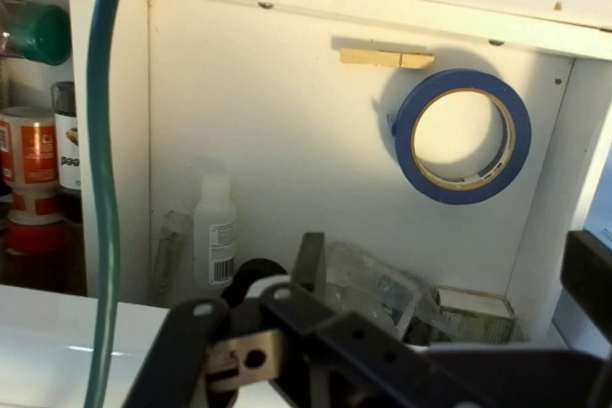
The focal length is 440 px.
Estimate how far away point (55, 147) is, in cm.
35.8
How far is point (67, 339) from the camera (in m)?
0.26
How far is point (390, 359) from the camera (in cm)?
8.4
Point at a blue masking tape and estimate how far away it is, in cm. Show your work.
Location: (470, 190)
Endpoints: (396, 151), (529, 120)
Size in the image = sqrt((529 - 396)**2 + (151 - 120)**2) = 137 px
Actual size ~ 10.5 cm
Depth = focal length * actual size / size in the image = 440 * 10.5 / 137 = 33.7 cm
